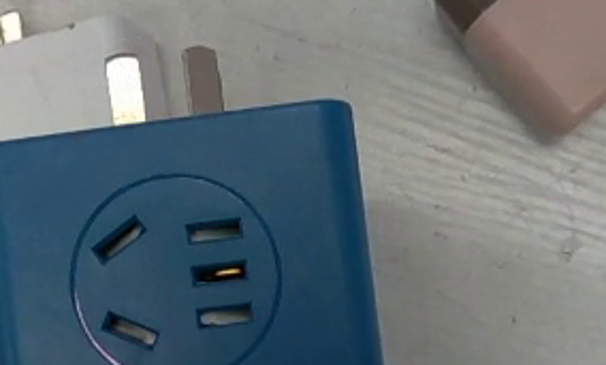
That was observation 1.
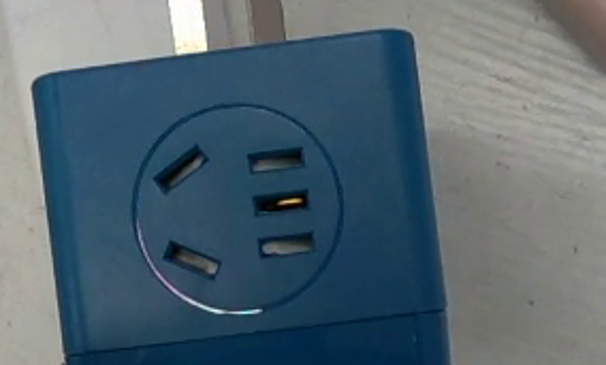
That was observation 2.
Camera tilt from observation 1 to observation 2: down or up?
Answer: down
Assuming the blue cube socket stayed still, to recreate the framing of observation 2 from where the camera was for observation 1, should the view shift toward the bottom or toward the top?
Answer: toward the bottom
